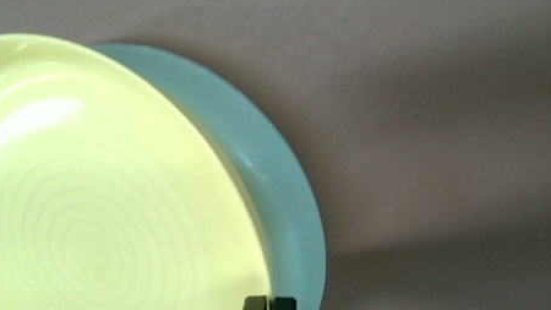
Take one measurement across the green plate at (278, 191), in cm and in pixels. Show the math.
Actual span ≈ 11.5 cm
Edges: (157, 48), (323, 286)
Span in pixels = √((323 - 157)² + (286 - 48)²) = 290 px
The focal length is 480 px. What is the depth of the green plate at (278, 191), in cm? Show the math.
Depth = focal length × actual span / span in pixels = 480 × 11.5 / 290 = 19.0 cm
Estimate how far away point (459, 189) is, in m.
0.18
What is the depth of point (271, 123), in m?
0.19
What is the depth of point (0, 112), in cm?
17.2
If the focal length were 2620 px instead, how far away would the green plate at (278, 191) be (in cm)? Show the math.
Depth = focal length × actual span / span in pixels = 2620 × 11.5 / 290 = 103.9 cm
